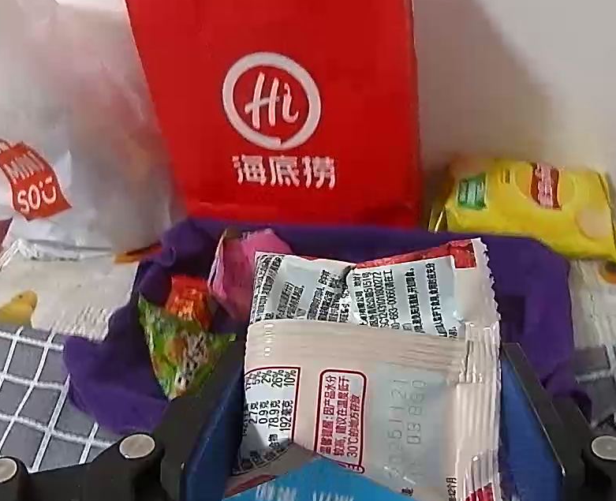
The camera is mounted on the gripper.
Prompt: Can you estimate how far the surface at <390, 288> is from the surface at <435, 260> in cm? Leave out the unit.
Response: 1.3

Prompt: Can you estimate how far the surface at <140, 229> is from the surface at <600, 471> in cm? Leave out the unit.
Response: 48.4

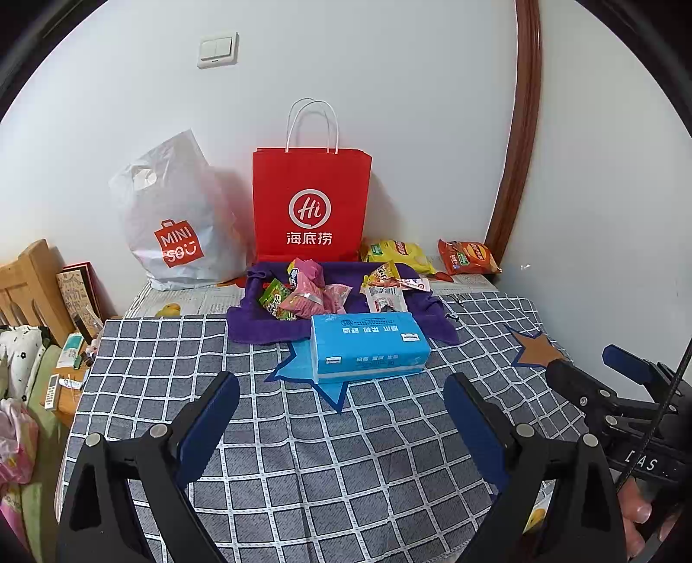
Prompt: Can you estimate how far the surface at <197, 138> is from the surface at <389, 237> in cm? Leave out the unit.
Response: 54.7

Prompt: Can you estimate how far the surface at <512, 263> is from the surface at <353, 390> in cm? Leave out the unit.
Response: 66.3

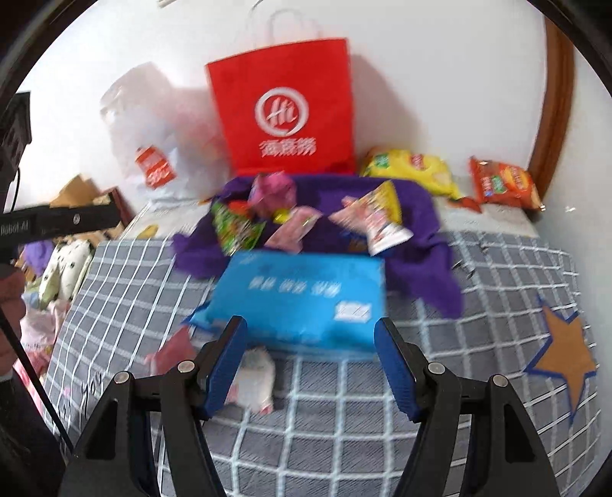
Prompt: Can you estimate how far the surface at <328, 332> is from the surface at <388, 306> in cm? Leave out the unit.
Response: 9.9

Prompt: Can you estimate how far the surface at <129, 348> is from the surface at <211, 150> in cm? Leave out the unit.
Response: 37.1

